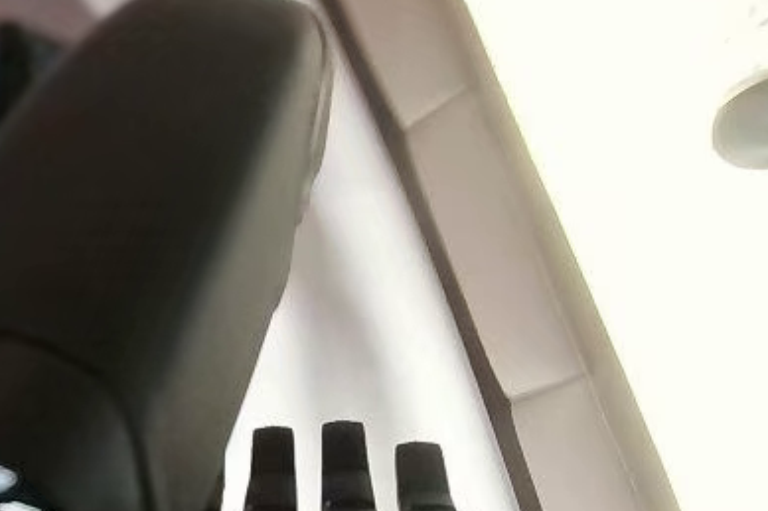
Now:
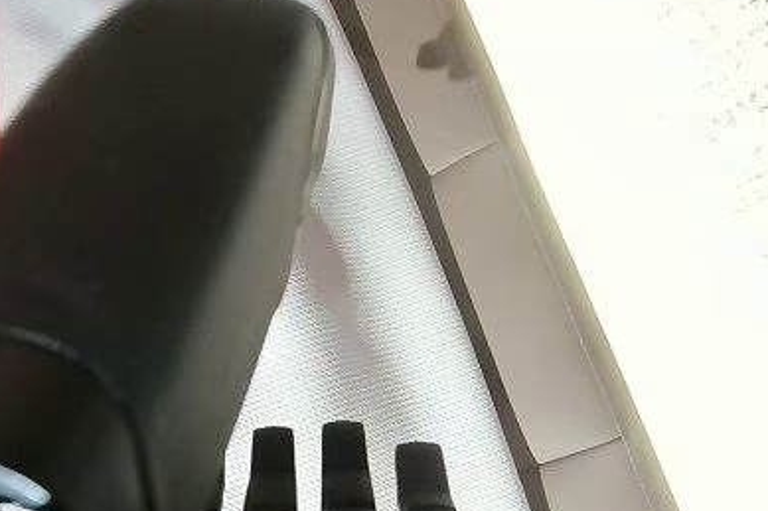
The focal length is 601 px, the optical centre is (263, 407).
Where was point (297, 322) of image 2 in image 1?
hidden
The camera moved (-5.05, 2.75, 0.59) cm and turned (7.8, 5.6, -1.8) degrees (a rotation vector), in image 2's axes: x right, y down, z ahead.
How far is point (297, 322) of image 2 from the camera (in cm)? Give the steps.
Same point in image 1: hidden, so can't triangulate
Estimated depth ≈ 38.8 cm
